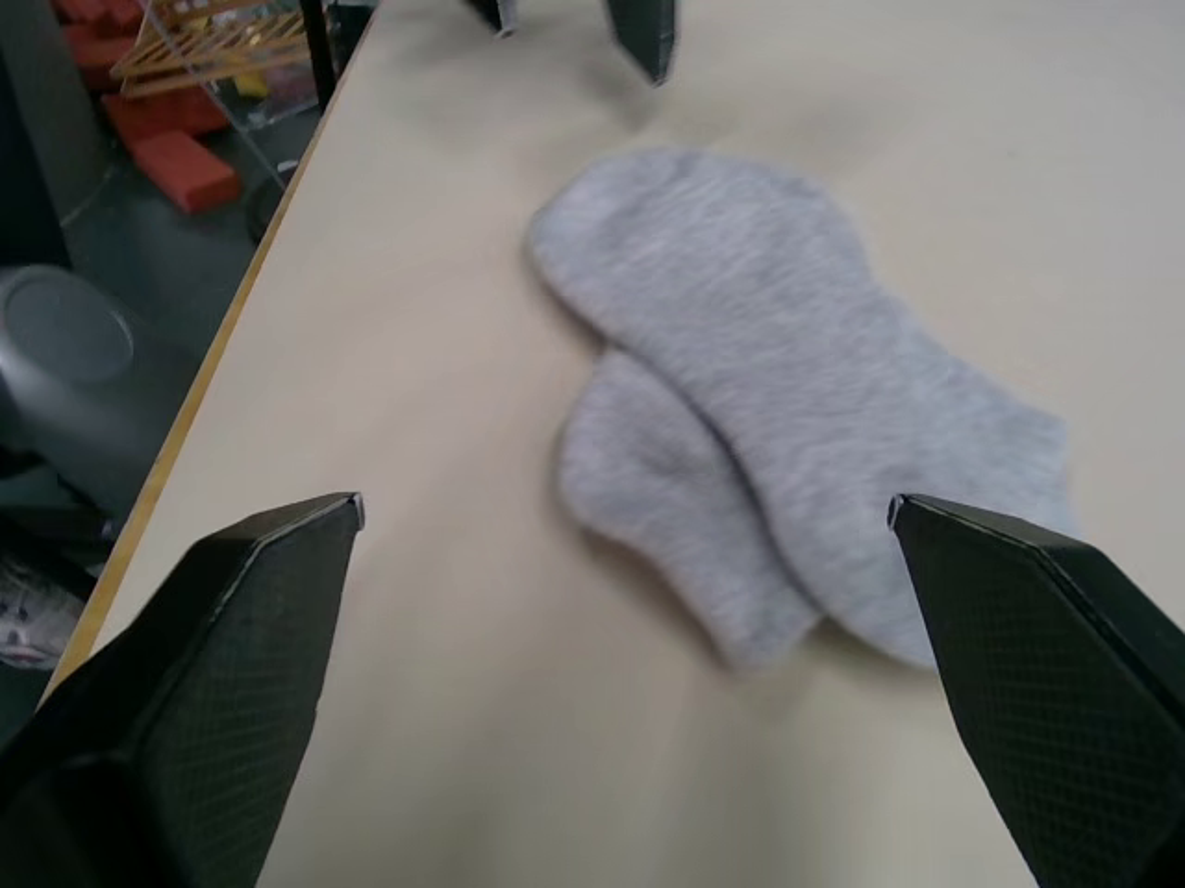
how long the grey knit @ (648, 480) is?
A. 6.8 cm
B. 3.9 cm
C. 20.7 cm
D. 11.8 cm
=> A.
